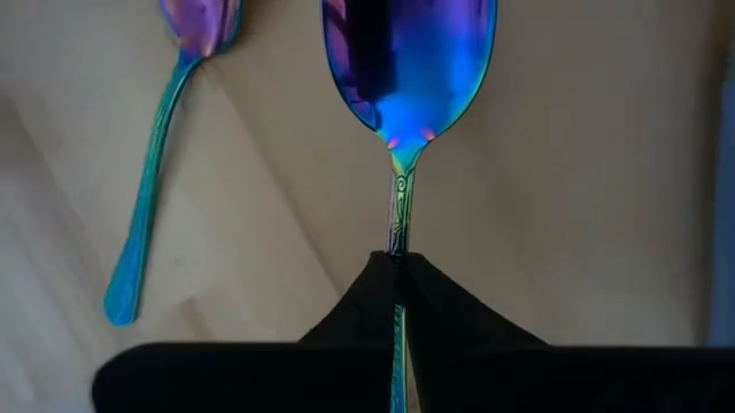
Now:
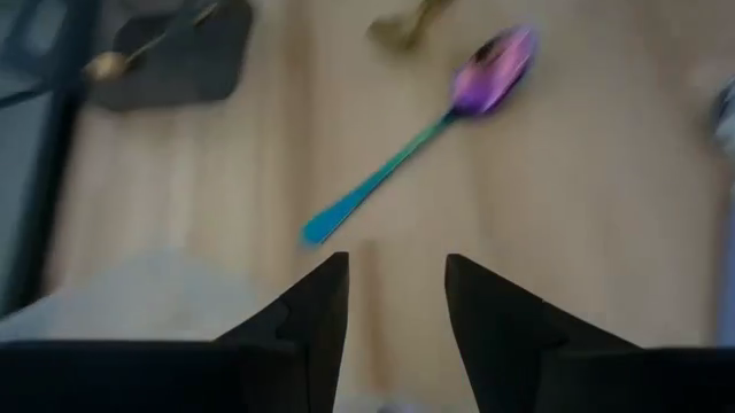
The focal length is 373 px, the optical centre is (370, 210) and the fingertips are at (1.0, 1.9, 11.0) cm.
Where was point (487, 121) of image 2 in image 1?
[234, 48]
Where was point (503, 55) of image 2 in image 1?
out of view
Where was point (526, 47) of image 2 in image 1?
out of view
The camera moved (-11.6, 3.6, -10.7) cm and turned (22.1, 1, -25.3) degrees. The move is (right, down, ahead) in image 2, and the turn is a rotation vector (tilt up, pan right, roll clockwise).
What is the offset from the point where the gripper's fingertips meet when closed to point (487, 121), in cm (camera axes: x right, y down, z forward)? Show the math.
Same point in image 1: (234, 48)
Lens distortion: small
Without the rotation = (234, 48) rotated by (-22.1, -1, 25.3) degrees = (286, 158)
Disparity in x = 286 - 487 = -201 px
Pixels from centre = 286 - 370 = -84 px
Depth = (focal length * move right - pixels from centre * move ahead) / disparity = (373 * (-11.6) - (-84) * (-10.7)) / (-201) = (-4326.8 - 898.8) / (-201) = -5225.6 / (-201) = 26.0 cm
Right of the camera = (x - centre x) * depth / focal length = (487 - 370) * 26.0 / 373 = 8.2 cm
Down from the camera = (y - centre y) * depth / focal length = (121 - 210) * 26.0 / 373 = -6.2 cm
Offset = (right, down, depth) - fingertips = (8.2, -6.2, 26.0) - (1.0, 1.9, 11.0) = (7.2, -8.1, 15.0) cm
Between the fingers? no
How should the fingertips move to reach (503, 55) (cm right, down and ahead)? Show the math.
Same point in image 1: out of view, so can't triangulate
Depth by eye ~ 23.6 cm
Right of the camera = (x - centre x) * depth / focal length = (503 - 370) * 23.6 / 373 = 8.4 cm
Down from the camera = (y - centre y) * depth / focal length = (55 - 210) * 23.6 / 373 = -9.8 cm
Offset = (right, down, depth) - fingertips = (8.4, -9.8, 23.6) - (1.0, 1.9, 11.0) = (7.4, -11.7, 12.6) cm
Between the fingers? no
